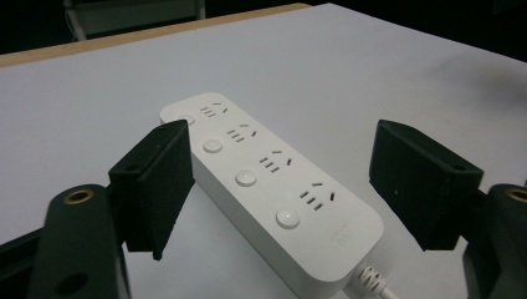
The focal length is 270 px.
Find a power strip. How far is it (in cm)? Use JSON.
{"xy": [308, 224], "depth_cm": 16.8}
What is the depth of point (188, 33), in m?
0.485
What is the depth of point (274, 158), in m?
0.210
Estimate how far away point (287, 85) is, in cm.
36.4
